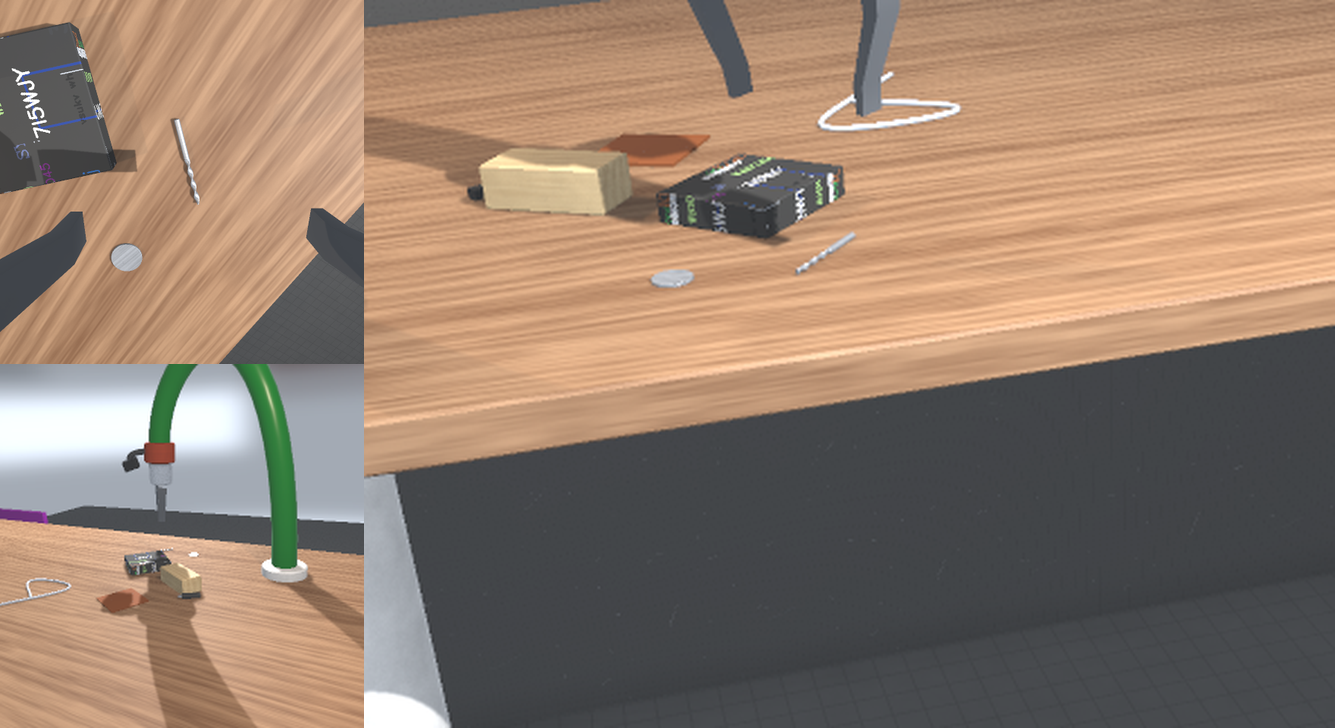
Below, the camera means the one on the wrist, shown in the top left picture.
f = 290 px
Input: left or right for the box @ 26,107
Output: left
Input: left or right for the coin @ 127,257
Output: left
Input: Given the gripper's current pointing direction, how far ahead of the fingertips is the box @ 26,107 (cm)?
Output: 7.2 centimetres
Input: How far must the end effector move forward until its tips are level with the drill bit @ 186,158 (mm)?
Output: 90 millimetres
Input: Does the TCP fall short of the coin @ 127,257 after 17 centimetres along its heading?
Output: no
